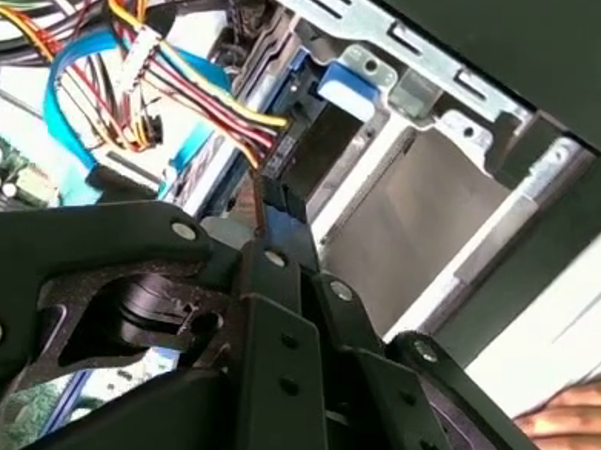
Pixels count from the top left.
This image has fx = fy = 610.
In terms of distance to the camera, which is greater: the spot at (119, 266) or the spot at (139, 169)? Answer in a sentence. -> The spot at (139, 169) is farther.
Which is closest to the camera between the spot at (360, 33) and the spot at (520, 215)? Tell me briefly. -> Closer: the spot at (360, 33)
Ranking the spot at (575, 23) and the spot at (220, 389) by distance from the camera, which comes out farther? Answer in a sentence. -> It's the spot at (575, 23).
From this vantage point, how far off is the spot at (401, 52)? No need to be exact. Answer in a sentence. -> The depth is 17 centimeters.
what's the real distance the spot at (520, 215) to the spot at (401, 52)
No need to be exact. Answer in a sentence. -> That's roughly 6 centimeters.
